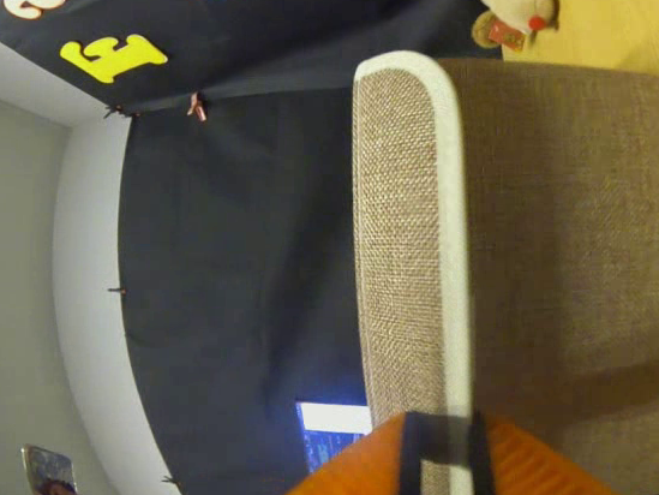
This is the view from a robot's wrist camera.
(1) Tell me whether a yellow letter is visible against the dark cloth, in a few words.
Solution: Yes, a yellow letter is visible.
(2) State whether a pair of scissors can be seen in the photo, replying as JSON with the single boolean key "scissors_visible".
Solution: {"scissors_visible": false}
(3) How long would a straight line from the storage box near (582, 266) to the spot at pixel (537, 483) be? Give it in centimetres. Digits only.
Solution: 9.2
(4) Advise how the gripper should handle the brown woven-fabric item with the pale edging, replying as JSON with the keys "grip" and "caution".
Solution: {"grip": "Close the fingers on either side of the pale-edged fabric wall", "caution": "Squeeze gently and lift slowly so the fabric wall doesn't bend or slip"}
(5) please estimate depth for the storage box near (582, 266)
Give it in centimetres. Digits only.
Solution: 12.4
